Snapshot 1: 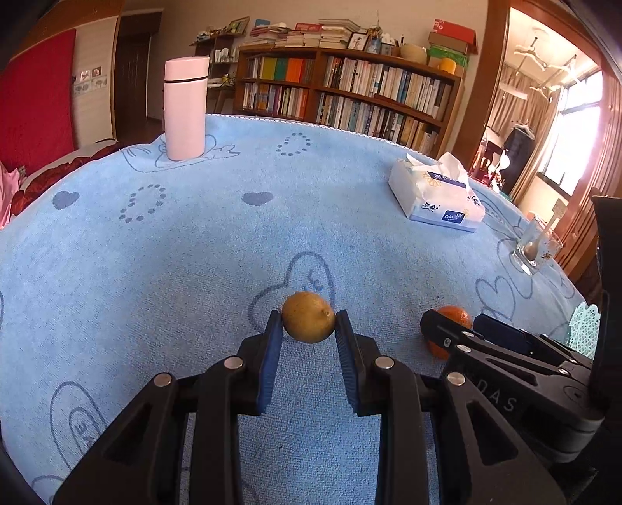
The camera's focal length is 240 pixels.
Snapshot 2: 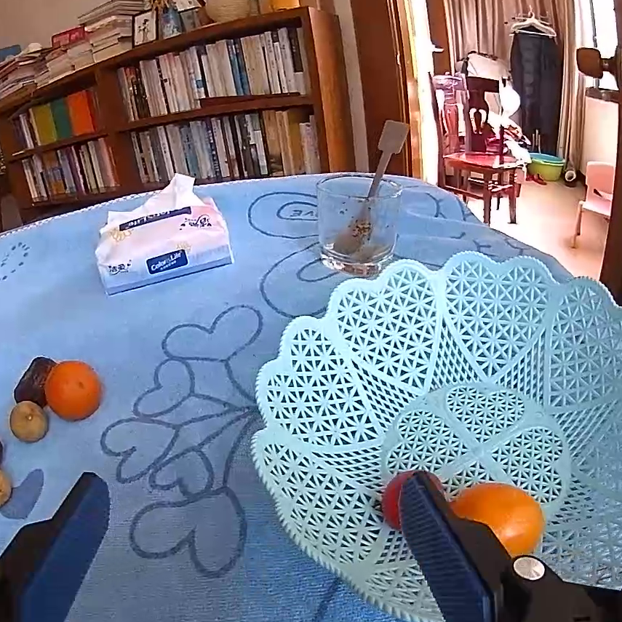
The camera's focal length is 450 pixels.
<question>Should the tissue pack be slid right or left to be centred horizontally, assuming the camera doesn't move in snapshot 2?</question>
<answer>Right</answer>
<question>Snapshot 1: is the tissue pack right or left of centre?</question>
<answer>Right</answer>
